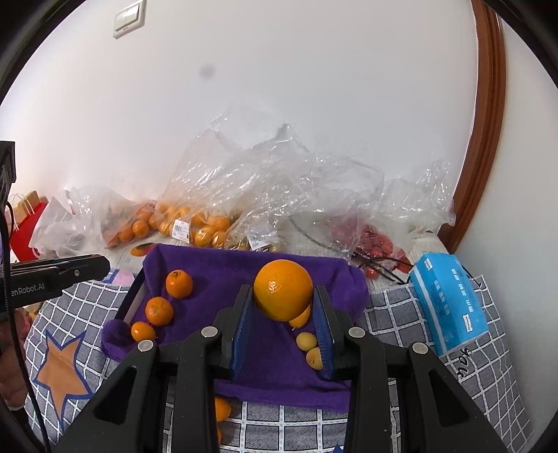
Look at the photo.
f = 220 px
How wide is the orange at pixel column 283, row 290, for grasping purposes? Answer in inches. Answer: About 1.3 in.
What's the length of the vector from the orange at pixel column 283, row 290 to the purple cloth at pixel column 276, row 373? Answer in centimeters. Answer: About 17.1 cm.
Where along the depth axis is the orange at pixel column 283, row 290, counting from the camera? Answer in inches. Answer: About 4.3 in.
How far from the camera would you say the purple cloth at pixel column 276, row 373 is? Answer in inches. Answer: About 8.5 in.
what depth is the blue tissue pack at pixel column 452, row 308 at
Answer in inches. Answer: About 8.2 in.
